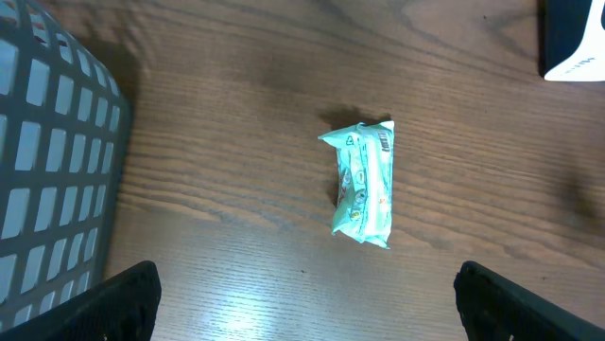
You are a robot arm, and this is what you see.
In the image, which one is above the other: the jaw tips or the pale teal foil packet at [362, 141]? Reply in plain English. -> In the image, the pale teal foil packet at [362, 141] is above the jaw tips.
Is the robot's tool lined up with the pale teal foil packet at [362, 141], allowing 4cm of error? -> No
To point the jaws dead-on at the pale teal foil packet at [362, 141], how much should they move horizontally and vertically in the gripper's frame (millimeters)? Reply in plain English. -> Aligning the claw with the pale teal foil packet at [362, 141] in the gripper's frame takes 53mm right and 28mm down.
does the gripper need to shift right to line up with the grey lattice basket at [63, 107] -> No
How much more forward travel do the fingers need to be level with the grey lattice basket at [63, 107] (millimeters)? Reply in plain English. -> The along-axis distance from the fingertips to the grey lattice basket at [63, 107] works out to 115mm.
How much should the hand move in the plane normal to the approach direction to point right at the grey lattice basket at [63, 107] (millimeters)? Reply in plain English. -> The in-plane displacement from the gripper axis to the grey lattice basket at [63, 107] amounts to 148mm left and 25mm up.
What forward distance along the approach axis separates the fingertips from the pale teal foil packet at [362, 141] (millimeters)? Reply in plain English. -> In the gripper's forward direction, the gap from the tips to the pale teal foil packet at [362, 141] measures 196mm.
